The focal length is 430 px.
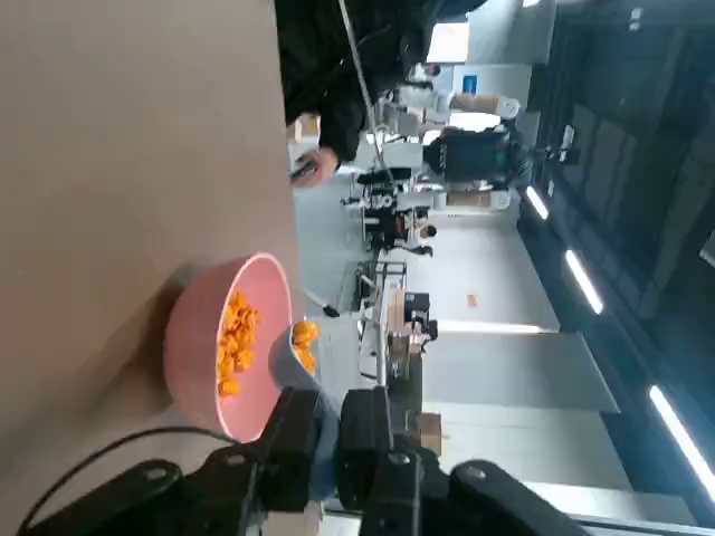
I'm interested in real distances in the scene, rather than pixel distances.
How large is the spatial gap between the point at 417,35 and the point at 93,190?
1.104 meters

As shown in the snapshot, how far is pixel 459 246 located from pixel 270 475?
7288mm

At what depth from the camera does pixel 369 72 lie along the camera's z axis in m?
1.150

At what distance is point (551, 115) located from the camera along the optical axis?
723.1 centimetres

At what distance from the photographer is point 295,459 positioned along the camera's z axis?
10.7cm

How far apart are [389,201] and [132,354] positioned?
2110mm

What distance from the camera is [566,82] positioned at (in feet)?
22.625

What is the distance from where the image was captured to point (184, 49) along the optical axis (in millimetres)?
303

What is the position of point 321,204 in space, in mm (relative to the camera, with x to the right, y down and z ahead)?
(-386, -658, 4201)

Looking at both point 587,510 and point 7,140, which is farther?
point 587,510

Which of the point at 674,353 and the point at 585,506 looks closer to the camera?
the point at 585,506

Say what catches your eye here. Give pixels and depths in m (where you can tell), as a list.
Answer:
- blue spoon (293, 355)
- pink bowl (229, 347): 0.339 m

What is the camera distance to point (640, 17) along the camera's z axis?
17.472ft

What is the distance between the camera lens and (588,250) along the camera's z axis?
583.6 cm

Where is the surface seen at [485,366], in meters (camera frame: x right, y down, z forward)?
(1.620, 1.228, 5.617)

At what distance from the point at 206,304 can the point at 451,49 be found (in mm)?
8262

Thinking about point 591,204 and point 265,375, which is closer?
point 265,375

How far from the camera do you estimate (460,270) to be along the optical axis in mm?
6793
